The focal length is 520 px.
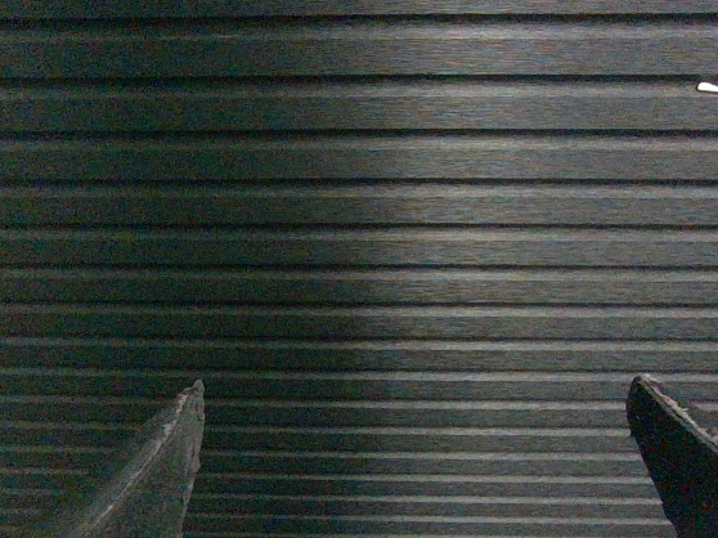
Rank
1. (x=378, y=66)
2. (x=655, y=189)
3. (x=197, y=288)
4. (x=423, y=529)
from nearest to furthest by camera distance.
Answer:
(x=378, y=66)
(x=655, y=189)
(x=197, y=288)
(x=423, y=529)

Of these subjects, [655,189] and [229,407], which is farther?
[229,407]

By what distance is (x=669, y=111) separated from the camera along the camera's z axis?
0.229 m

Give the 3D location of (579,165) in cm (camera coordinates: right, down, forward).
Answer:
(10.3, -4.9, 24.1)

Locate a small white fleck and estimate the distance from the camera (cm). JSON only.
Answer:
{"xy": [710, 86], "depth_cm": 22.3}

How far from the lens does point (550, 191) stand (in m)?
0.248

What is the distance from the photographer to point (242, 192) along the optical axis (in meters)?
0.253

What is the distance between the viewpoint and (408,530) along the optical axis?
37.1 centimetres

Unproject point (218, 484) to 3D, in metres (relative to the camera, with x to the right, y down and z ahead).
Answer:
(-0.098, 0.150, 0.354)

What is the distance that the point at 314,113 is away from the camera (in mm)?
232

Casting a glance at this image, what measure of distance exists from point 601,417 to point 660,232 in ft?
0.412

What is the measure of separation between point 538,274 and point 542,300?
1.7 centimetres

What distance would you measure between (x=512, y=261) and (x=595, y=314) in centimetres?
6.0

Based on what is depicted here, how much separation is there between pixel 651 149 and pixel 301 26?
0.547ft

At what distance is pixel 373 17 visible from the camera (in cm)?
21.7

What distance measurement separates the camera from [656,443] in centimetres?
8.7

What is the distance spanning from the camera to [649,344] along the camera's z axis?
0.289 m

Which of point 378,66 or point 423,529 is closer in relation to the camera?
point 378,66
